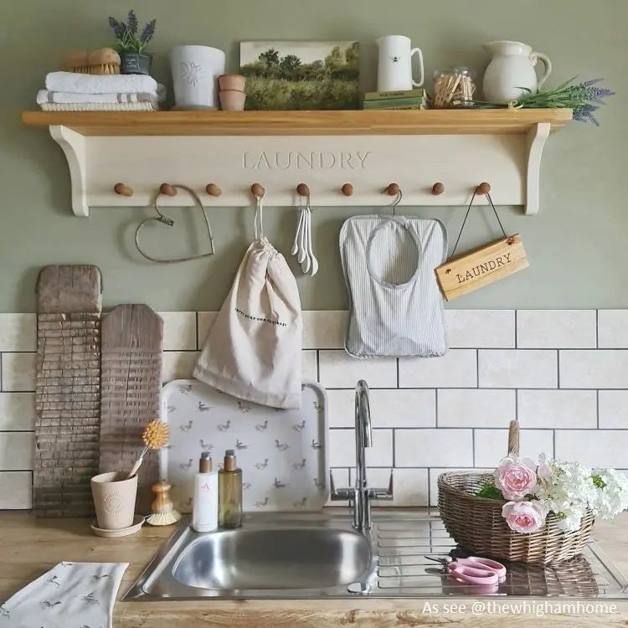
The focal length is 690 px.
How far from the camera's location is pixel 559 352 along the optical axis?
5.56 feet

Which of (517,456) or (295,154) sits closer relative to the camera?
(517,456)

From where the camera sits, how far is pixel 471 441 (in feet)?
5.57

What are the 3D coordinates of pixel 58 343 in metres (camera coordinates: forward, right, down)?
(1.69, -0.63, 0.07)

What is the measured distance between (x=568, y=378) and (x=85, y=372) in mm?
1191

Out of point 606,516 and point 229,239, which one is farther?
point 229,239

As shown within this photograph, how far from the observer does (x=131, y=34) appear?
1.58 meters

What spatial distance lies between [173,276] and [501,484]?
916 mm

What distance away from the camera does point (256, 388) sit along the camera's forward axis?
1641 mm

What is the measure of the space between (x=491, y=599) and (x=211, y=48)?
130cm

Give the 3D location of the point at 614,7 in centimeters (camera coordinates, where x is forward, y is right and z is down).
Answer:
(167, 73, -75)

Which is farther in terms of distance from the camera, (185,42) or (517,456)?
(185,42)

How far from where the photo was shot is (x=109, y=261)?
1.72 metres

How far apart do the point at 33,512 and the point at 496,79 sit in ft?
4.98

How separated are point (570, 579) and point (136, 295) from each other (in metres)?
1.15

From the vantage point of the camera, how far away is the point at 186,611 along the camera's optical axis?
3.84 feet

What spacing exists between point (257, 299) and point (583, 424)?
856mm

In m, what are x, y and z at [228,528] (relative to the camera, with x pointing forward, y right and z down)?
(1.58, -0.20, 0.49)

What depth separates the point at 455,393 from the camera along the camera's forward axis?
5.58ft

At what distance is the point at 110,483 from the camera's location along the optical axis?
1.50 metres

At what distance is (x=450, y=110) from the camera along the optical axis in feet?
5.03
